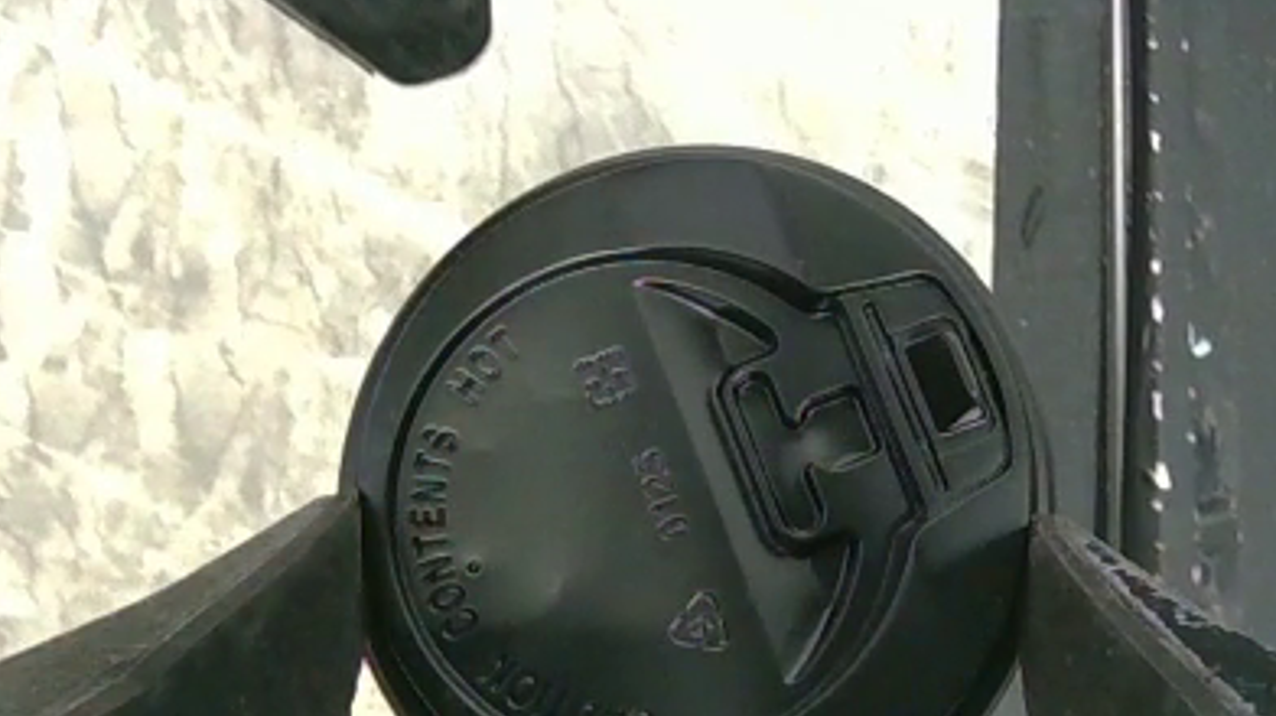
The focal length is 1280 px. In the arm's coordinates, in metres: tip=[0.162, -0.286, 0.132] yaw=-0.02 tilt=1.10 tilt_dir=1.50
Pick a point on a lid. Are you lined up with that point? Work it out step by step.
Lid: pixel (694, 463)
Where the gripper would land, going straight down: (700, 543)
Offset right in the image ≈ -0.001 m
Offset up in the image ≈ 0.009 m
Image right, in the arm's axes = (cos(yaw), sin(yaw)) = (cos(-0.02), sin(-0.02)) = (1.000, -0.020)
Image up, in the arm's axes = (-sin(yaw), cos(yaw)) = (0.020, 1.000)
Move = offset right * image right + offset up * image up = -0.001 * (1.000, -0.020) + 0.009 * (0.020, 1.000) = (-0.001, 0.009) m
Target = tip + move = (0.162, -0.286) + (-0.001, 0.009) = (0.161, -0.277) m
Distance to move = sqrt((-0.001)^2 + 0.009^2) = 0.009 m
Lined up (within 0.02 m)? 0.009 < 0.02, so yes
